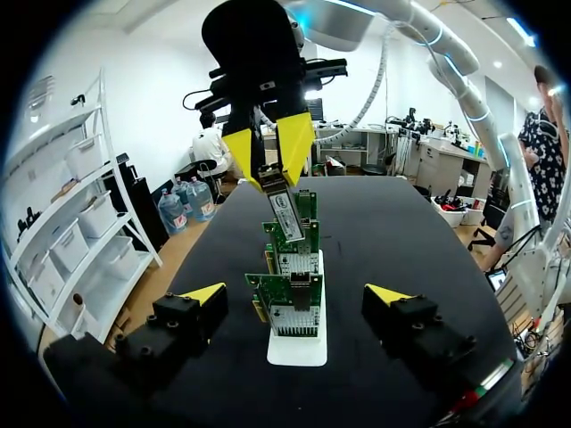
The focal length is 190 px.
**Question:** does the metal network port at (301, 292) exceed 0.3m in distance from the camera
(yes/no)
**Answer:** no

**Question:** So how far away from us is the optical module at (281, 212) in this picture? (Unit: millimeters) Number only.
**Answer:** 132

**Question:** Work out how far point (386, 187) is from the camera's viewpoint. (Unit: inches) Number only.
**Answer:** 24.3

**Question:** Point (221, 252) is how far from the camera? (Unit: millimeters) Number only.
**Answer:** 396

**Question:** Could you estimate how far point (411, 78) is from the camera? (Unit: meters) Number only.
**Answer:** 1.914

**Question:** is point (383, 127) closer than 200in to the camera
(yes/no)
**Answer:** yes

